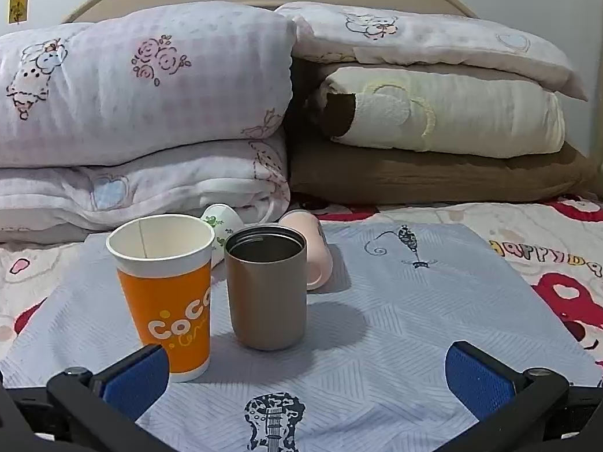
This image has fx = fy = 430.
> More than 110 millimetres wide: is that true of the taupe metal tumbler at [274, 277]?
No.
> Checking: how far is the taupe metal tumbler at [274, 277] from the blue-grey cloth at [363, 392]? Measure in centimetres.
I get 12.6 centimetres.
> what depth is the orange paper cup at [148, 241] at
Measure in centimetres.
Estimated at 35.8 centimetres.
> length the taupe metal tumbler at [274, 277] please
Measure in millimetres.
I'd say 119 millimetres.
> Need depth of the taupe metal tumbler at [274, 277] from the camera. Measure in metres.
Depth: 0.360 metres.
